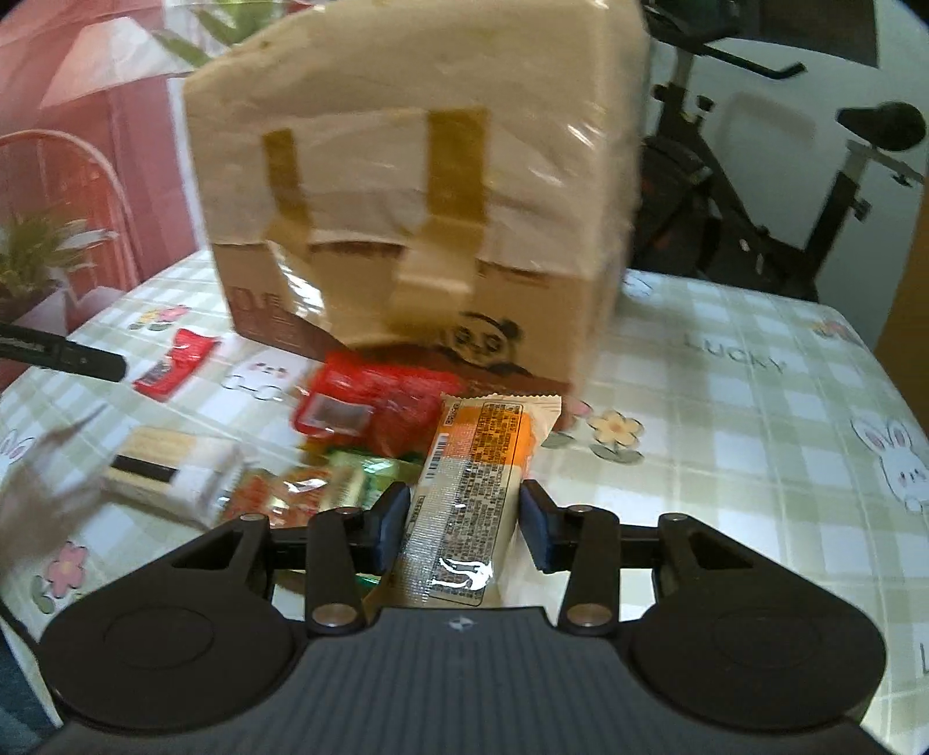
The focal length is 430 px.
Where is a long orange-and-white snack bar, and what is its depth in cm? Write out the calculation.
Position in the image: (474, 482)
Edges: (419, 484), (517, 513)
Span in pixels = sqrt((517 - 419)^2 + (513 - 484)^2) = 102 px
Real span ≈ 3.2 cm
Distance = focal length * real span / span in pixels = 430 * 3.2 / 102 = 13.5 cm
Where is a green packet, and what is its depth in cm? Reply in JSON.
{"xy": [360, 474], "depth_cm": 18.9}
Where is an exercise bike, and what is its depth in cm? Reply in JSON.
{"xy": [717, 174], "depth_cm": 91.5}
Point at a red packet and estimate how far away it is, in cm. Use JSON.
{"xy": [372, 407], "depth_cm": 22.8}
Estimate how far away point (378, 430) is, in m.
0.214
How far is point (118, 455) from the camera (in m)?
0.197
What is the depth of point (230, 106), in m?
0.194
